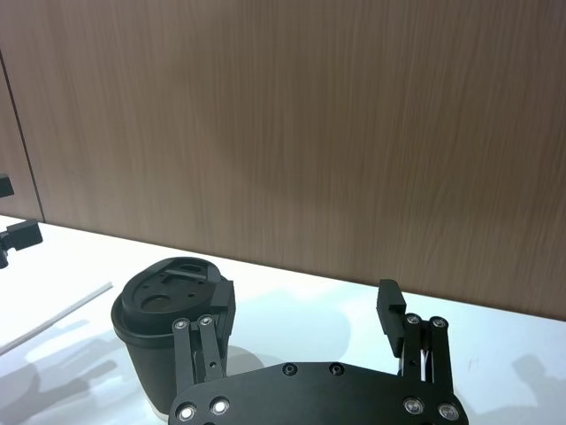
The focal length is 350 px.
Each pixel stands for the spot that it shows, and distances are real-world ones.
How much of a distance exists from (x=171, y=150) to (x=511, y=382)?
0.464 metres

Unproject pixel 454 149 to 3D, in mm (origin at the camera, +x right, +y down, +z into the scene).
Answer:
(177, -66, 360)

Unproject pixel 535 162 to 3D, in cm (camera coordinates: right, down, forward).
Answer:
(24.7, -5.0, 33.9)

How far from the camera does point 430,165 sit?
374 millimetres

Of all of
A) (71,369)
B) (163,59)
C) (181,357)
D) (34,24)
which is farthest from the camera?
(34,24)

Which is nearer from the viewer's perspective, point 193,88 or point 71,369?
point 71,369

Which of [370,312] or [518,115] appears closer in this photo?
[518,115]

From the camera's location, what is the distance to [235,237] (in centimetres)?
49.7

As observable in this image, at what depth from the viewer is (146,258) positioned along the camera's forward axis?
1.682ft

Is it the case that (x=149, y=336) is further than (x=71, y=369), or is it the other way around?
(x=71, y=369)

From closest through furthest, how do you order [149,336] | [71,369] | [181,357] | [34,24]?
[181,357] < [149,336] < [71,369] < [34,24]

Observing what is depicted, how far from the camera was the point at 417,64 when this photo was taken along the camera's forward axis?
0.342m

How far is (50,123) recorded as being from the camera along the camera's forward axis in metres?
0.530

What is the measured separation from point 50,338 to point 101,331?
0.158ft

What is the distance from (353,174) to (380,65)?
12.0 cm

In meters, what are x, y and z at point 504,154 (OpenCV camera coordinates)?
(0.221, -0.058, 0.346)

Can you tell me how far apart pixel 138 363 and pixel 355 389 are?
0.618ft

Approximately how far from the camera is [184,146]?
46.8 cm

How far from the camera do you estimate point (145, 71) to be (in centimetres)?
44.5

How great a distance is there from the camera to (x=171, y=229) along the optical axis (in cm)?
53.1

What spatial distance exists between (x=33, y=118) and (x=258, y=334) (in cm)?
48.8

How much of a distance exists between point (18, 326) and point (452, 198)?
0.493m

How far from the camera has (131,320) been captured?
23.2 centimetres
